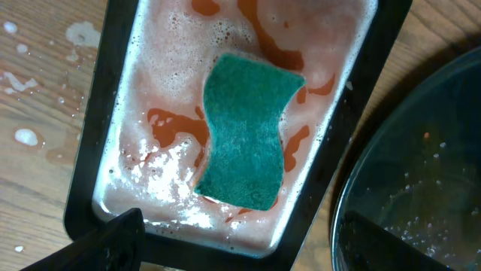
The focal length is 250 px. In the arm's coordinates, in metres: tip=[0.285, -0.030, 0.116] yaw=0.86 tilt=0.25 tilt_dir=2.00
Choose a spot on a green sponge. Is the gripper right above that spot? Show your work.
Green sponge: at (244, 135)
Going straight down, the gripper lands at: (228, 153)
Error right in the image ≈ 0.012 m
Error up in the image ≈ 0.013 m
Image right, in the arm's axes = (cos(yaw), sin(yaw)) = (cos(0.86), sin(0.86)) = (0.652, 0.758)
Image up, in the arm's axes = (-sin(yaw), cos(yaw)) = (-0.758, 0.652)
Move = error right × image right + error up × image up = 0.012 × (0.652, 0.758) + 0.013 × (-0.758, 0.652) = (-0.002, 0.018) m
New position = tip + move = (0.285, -0.030) + (-0.002, 0.018) = (0.283, -0.012) m
Length of the move = √((-0.002)² + 0.018²) = 0.018 m
Lined up (within 0.02 m)? 0.018 < 0.02, so yes
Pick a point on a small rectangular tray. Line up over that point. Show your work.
Small rectangular tray: at (89, 189)
Going straight down, the gripper lands at: (228, 153)
Error right in the image ≈ -0.116 m
Error up in the image ≈ -0.035 m
Image right, in the arm's axes = (cos(yaw), sin(yaw)) = (cos(0.86), sin(0.86)) = (0.652, 0.758)
Image up, in the arm's axes = (-sin(yaw), cos(yaw)) = (-0.758, 0.652)
Move = error right × image right + error up × image up = -0.116 × (0.652, 0.758) + (-0.035) × (-0.758, 0.652) = (-0.049, -0.111) m
New position = tip + move = (0.285, -0.030) + (-0.049, -0.111) = (0.236, -0.141) m
Length of the move = √((-0.049)² + (-0.111)²) = 0.121 m
Lined up already (within 0.02 m)? 0.121 ≥ 0.02, so no
